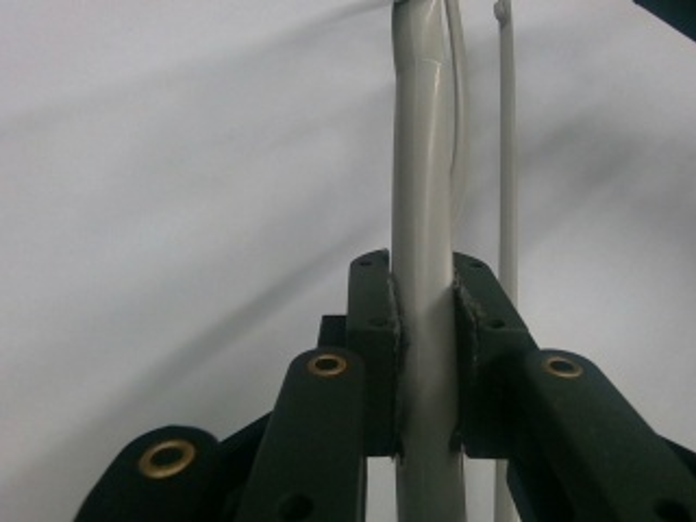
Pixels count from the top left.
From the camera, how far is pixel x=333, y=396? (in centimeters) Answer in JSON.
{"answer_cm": 6.5}
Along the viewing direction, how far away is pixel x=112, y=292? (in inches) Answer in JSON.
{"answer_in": 7.2}
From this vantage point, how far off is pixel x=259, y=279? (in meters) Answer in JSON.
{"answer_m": 0.198}
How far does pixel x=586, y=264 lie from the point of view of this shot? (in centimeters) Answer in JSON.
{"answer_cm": 23.6}
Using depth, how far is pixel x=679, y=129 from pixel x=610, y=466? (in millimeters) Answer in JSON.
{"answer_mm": 352}
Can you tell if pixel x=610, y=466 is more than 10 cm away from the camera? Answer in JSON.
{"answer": false}
